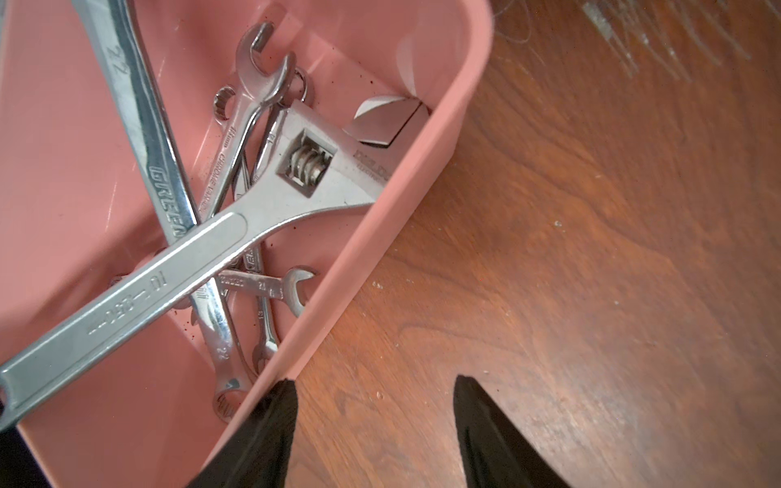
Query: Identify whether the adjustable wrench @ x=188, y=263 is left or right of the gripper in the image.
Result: From what I can see, left.
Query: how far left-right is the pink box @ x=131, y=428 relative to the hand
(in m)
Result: Just about 0.137 metres to the left.
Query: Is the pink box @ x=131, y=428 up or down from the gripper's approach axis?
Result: In the tool frame, pointing straight at the pink box @ x=131, y=428 requires the gripper to move down.
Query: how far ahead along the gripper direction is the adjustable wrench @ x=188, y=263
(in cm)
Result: Around 4.3 centimetres forward.
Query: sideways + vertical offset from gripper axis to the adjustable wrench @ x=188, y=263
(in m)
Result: Move 0.087 metres to the left and 0.025 metres up.
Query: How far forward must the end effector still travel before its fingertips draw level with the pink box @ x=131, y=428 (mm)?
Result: Around 28 millimetres forward.
